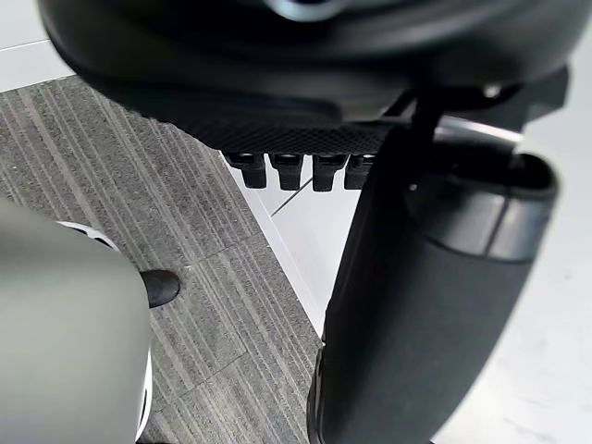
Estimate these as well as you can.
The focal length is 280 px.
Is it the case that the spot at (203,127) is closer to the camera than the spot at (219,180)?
Yes

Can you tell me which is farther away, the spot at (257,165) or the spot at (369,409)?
The spot at (257,165)

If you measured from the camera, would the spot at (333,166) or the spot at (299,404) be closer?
The spot at (333,166)

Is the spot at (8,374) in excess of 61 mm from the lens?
Yes

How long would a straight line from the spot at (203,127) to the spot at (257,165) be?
Roughly 52 mm

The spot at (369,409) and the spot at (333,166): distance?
Roughly 82 mm

